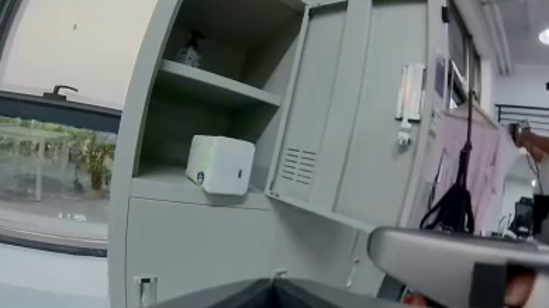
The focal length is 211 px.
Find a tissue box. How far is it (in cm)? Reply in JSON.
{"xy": [221, 165], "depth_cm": 33.2}
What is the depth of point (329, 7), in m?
0.35
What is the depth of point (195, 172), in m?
0.36
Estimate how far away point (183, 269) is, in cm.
35.2
